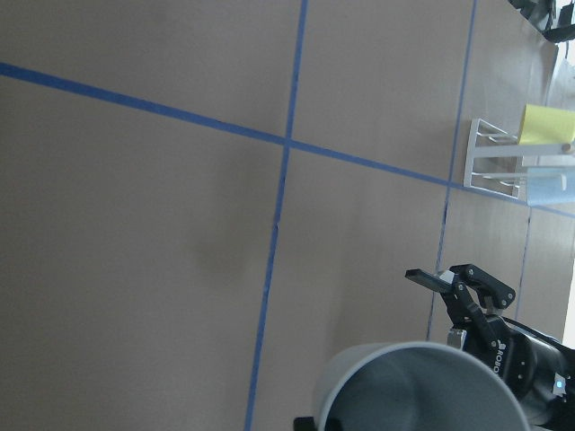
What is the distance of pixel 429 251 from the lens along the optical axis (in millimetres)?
747

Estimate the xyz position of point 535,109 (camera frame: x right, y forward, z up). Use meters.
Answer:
(0.433, 0.730, 0.191)

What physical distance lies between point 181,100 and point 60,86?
111 millimetres

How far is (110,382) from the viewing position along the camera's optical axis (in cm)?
40.4

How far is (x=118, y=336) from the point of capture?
40.5cm

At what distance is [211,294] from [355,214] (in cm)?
25.1

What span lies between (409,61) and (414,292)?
38.5 cm

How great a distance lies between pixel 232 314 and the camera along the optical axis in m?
0.487

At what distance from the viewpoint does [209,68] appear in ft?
1.447

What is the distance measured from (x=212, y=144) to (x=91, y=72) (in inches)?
5.24

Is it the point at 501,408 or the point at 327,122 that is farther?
the point at 327,122

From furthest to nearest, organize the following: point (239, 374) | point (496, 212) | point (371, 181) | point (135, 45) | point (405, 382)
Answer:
point (496, 212) > point (371, 181) > point (239, 374) > point (135, 45) > point (405, 382)

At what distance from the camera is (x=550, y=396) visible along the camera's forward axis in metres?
0.366

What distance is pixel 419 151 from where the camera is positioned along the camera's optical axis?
70.0cm

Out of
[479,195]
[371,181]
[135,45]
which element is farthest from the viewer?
[479,195]

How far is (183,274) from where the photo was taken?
17.44 inches

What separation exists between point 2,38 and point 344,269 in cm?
46.9

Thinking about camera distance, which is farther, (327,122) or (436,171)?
(436,171)

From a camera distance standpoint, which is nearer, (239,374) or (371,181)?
(239,374)

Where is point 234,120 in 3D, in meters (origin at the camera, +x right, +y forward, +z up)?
(-0.059, 0.466, 0.109)

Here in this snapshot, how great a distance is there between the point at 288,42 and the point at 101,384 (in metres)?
0.425

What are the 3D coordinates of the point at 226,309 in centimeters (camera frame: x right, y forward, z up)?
(-7.0, 48.2, -10.5)

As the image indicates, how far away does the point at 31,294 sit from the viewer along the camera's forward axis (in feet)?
1.162
